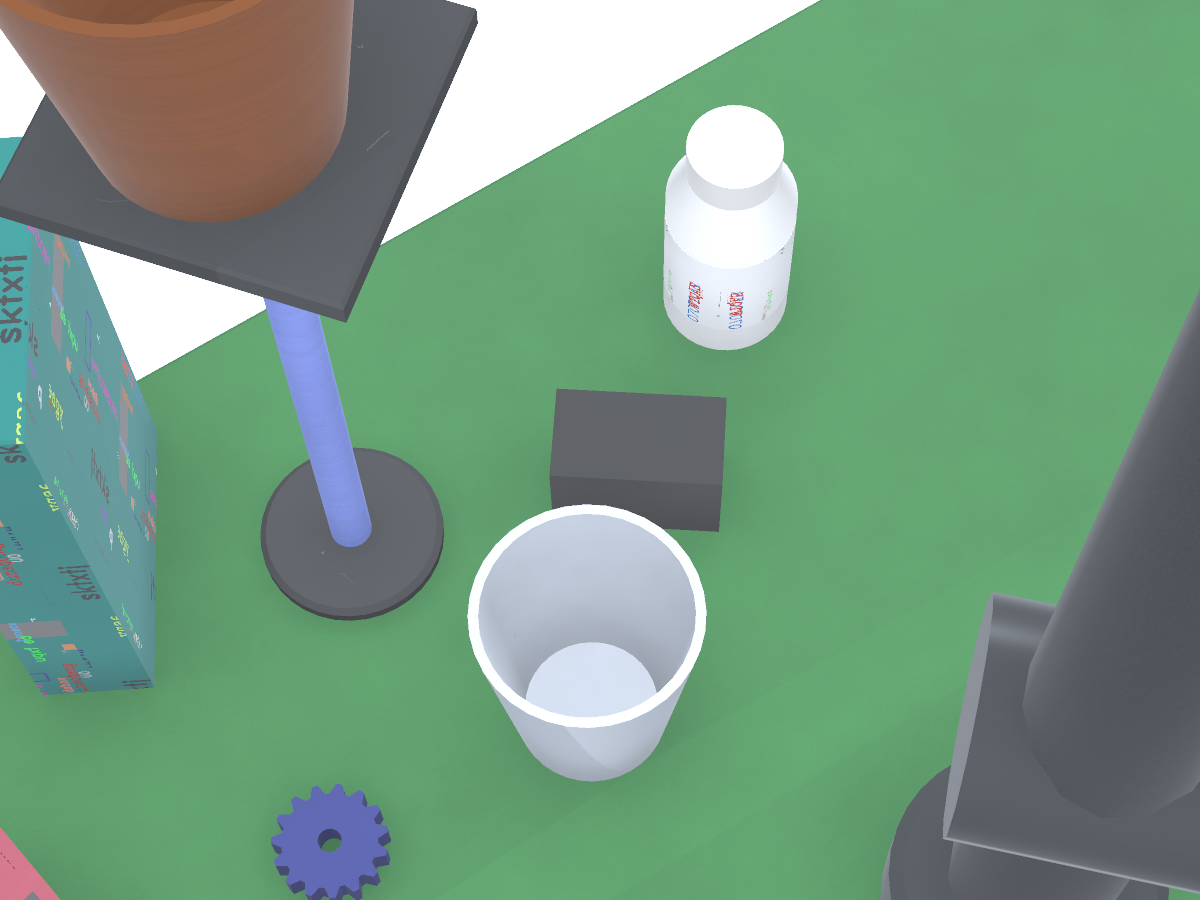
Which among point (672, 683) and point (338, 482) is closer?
point (672, 683)

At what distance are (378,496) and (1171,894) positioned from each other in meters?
0.279

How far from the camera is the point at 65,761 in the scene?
0.772 metres

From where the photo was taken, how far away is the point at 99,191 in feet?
1.831

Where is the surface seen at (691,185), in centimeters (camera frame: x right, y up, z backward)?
(2.8, 8.2, -76.0)

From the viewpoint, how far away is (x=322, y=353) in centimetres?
67.7

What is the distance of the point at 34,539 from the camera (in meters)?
0.669

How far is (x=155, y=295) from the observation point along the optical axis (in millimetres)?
1632

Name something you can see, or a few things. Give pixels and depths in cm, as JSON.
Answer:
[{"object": "cup", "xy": [588, 635], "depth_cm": 77.8}, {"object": "block", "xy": [640, 455], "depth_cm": 77.3}]

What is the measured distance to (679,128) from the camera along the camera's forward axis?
0.867m

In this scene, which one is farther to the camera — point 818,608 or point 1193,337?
point 818,608

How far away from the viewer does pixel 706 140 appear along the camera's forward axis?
75.4 cm

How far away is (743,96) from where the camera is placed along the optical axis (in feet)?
2.863

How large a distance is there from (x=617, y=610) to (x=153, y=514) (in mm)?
159

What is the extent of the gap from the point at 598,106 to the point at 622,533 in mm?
1004

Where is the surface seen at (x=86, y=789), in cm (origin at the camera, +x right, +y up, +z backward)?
(-16.0, -10.6, -76.8)

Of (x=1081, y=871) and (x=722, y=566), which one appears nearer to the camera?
(x=1081, y=871)

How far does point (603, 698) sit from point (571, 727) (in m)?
0.086
